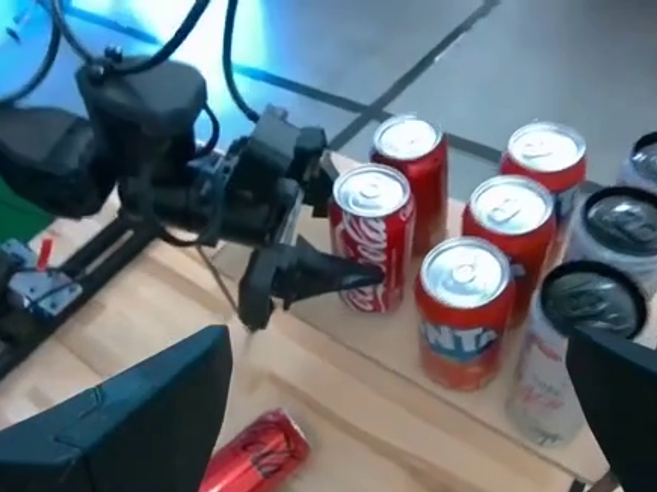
(1) How far am I from the red cola can seen at (508, 213), measured at the fingertips (inches)?
Solution: 10.0
